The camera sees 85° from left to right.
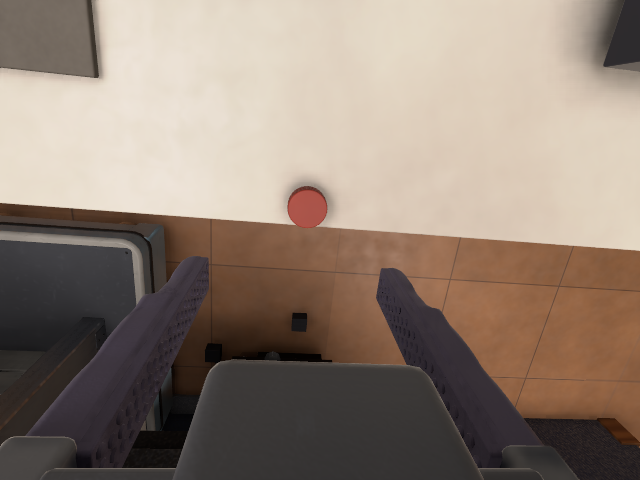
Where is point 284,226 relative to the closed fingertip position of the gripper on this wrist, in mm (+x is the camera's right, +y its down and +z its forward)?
(-99, -61, 917)

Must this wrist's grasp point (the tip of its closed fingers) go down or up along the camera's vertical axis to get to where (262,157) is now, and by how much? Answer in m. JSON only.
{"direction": "up", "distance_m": 0.088}

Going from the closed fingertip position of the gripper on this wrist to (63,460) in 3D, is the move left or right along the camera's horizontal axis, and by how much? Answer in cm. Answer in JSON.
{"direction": "left", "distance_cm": 3.5}

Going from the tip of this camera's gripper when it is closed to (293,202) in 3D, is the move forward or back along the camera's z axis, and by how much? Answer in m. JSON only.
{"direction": "forward", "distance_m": 0.122}

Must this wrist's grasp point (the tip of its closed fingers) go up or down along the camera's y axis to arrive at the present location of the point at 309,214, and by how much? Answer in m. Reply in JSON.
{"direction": "up", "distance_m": 0.040}

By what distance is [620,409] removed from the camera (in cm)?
144.8

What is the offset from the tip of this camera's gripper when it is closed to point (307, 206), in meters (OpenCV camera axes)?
(0.001, -0.047, 0.124)

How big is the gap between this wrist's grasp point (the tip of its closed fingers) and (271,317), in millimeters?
1064

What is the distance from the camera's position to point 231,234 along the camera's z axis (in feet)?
3.55

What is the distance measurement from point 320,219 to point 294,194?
0.101 feet

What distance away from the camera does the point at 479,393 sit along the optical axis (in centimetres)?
9.1

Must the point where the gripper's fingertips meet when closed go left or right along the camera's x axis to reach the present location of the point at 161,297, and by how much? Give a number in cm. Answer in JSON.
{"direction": "left", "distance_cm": 4.3}

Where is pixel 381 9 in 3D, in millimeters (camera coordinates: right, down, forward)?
(46, -173, 261)

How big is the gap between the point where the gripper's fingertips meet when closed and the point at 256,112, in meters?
0.17

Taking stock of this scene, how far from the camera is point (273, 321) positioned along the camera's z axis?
1.20 metres

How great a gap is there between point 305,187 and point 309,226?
0.03 metres

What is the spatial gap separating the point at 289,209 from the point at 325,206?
0.03 meters

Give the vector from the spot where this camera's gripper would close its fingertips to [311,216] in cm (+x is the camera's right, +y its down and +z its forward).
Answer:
(0.4, -3.8, 12.8)

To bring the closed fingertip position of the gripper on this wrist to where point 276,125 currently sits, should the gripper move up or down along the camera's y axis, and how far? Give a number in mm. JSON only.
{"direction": "up", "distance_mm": 112}

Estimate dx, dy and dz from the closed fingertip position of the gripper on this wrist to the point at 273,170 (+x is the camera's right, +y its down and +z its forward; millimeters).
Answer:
(-28, -78, 128)
